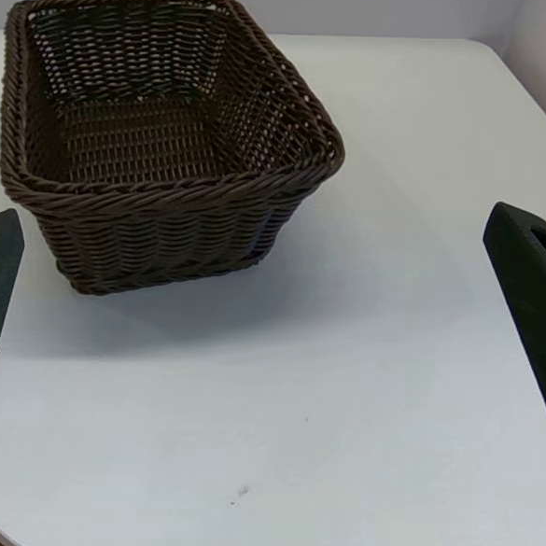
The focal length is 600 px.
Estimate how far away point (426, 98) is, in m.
0.618
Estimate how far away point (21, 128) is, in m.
0.358
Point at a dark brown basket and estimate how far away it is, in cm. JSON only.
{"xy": [173, 141], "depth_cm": 52.6}
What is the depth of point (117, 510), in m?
0.276
